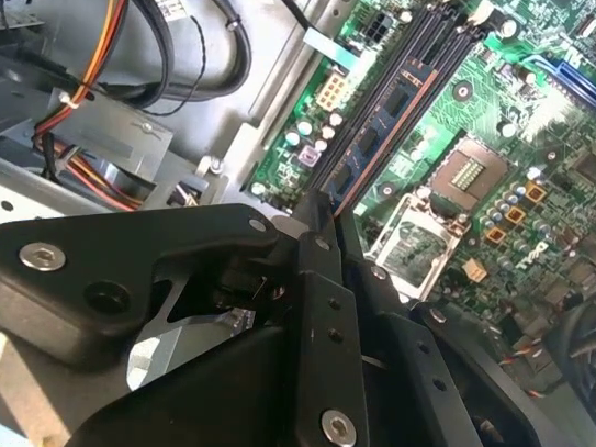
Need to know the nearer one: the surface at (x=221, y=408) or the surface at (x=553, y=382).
surface at (x=221, y=408)
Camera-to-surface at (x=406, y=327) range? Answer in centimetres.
9.4
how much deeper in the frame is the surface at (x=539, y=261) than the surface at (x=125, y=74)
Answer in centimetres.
4.6
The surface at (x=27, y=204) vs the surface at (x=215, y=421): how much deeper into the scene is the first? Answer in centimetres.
6.9
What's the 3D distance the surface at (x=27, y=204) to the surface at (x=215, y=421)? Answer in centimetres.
10.4
